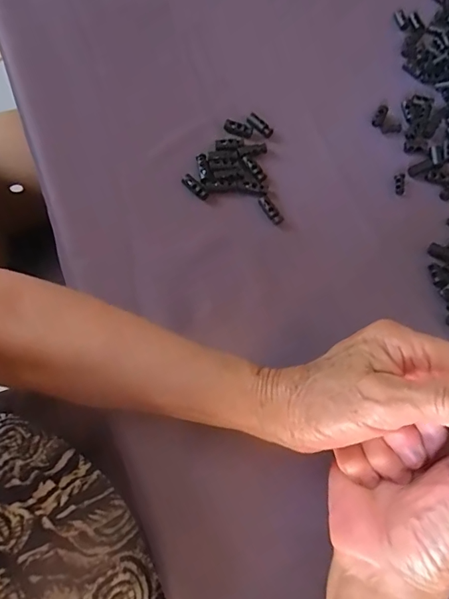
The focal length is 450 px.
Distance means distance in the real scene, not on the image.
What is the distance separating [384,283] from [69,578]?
0.284 meters

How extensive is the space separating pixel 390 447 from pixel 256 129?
27.1 centimetres

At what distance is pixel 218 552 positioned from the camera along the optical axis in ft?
0.915

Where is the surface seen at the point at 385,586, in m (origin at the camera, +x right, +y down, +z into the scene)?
(0.079, 0.142, 0.220)

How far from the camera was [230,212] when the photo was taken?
0.354m

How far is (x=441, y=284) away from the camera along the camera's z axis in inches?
13.05

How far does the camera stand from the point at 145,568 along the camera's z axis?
0.302 metres

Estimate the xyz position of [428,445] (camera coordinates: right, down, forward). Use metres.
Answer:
(0.108, 0.077, 0.236)

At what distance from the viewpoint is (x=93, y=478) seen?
1.071 feet

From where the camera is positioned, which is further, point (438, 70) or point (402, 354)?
point (438, 70)

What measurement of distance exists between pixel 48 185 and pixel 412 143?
31.0 centimetres

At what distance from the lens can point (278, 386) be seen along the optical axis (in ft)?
0.805

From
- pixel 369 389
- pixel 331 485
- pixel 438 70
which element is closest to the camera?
pixel 369 389

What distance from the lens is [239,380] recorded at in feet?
0.825

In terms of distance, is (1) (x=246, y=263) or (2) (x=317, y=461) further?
(1) (x=246, y=263)

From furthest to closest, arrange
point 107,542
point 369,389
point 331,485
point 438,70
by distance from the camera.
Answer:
point 438,70 > point 107,542 > point 331,485 > point 369,389

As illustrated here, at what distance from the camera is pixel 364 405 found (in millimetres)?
218

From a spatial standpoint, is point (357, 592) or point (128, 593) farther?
point (128, 593)

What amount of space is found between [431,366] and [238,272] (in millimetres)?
153

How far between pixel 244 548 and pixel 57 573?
0.111 metres

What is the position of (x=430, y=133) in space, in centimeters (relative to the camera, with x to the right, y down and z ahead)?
(17.6, -14.2, 38.2)

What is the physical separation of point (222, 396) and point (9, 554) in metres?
0.151

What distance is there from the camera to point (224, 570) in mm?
272
